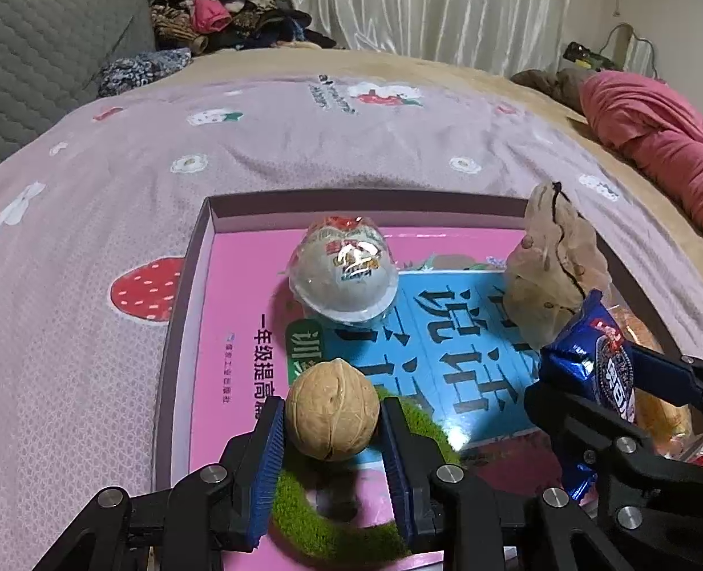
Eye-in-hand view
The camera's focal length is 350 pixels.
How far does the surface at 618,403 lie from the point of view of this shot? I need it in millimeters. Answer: About 101 mm
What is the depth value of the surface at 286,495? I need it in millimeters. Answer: About 111 mm
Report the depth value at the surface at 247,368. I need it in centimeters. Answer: About 16.3 cm
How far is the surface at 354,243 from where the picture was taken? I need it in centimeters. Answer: About 16.2 cm
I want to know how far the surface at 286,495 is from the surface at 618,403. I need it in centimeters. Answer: About 13.2 cm
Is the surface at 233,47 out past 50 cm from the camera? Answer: Yes
